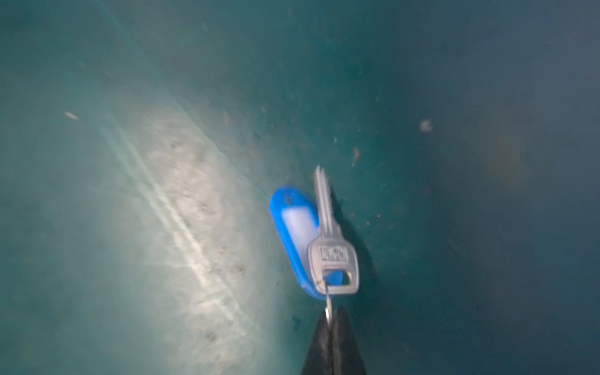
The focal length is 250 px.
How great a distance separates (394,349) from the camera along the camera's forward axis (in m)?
0.122

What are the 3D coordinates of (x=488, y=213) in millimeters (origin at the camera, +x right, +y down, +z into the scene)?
(97, 12, 121)

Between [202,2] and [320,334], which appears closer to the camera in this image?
[320,334]

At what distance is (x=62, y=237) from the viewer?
13.1 cm

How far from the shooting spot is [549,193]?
119 mm

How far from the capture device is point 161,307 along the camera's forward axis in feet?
0.420

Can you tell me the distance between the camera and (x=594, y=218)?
0.387 ft

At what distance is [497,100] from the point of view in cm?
12.1

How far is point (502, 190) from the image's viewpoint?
0.121 metres

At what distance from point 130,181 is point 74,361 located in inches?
3.11

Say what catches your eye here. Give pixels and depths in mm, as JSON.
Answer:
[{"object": "keys", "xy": [332, 253], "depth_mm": 115}, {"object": "blue tag", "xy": [292, 224], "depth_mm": 121}]

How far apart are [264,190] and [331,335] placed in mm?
68

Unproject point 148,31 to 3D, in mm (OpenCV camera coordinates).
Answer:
(-73, -72, 130)

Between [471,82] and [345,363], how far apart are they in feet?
0.438

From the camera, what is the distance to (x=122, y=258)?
0.424 feet

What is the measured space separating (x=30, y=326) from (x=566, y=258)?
0.846 ft

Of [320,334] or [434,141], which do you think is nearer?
[320,334]
